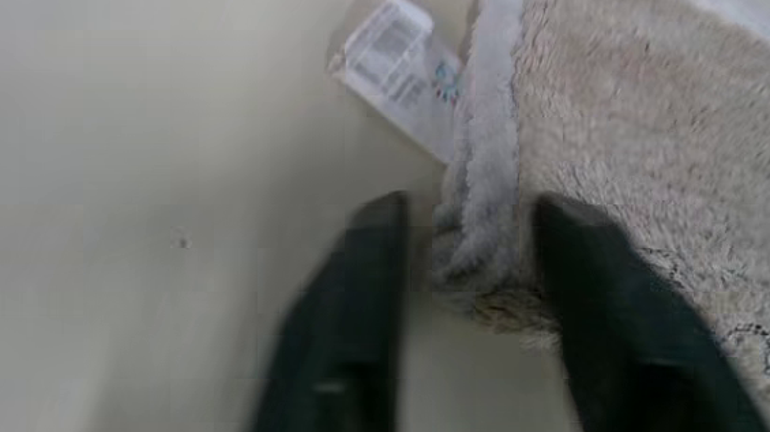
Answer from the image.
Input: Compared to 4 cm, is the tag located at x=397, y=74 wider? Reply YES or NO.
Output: NO
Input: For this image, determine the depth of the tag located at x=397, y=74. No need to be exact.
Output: roughly 12 cm
